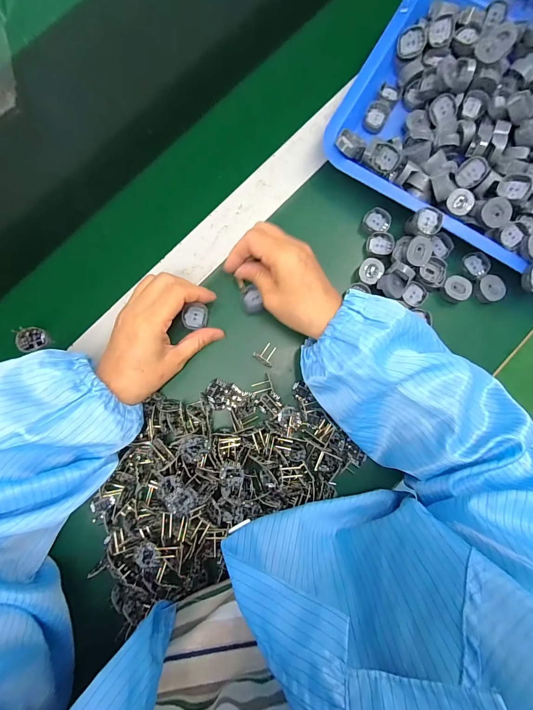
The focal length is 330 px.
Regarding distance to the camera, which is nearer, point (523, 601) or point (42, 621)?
point (523, 601)

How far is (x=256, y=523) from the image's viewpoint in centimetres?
27.4

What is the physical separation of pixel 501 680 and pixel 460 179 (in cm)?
39.8

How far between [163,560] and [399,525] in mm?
215

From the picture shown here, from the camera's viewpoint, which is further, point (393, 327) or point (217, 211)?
point (217, 211)

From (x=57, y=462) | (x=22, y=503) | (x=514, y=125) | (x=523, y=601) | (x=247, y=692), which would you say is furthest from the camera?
(x=514, y=125)

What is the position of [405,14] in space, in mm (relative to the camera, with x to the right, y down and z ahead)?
(151, -369, 354)

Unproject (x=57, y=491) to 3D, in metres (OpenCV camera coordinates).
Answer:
(-0.174, 0.113, 0.271)

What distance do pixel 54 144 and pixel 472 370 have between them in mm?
783

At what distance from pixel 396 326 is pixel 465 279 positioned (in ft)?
0.437

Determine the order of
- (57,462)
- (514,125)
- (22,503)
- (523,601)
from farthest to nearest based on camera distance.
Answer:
(514,125) > (57,462) > (22,503) > (523,601)

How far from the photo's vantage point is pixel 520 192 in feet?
1.039

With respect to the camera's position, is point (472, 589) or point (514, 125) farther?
point (514, 125)

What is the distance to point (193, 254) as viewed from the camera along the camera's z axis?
356 mm

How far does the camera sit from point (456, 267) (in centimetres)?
35.9

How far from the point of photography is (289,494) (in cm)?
32.2

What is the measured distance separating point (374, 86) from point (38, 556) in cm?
58.9

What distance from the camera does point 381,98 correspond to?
36.4cm

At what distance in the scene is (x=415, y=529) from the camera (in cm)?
24.2

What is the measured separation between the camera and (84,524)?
1.065 feet

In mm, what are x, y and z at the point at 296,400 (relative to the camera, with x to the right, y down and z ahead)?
(32, 48, 344)

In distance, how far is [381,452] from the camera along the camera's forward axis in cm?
32.5

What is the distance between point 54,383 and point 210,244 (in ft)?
0.672
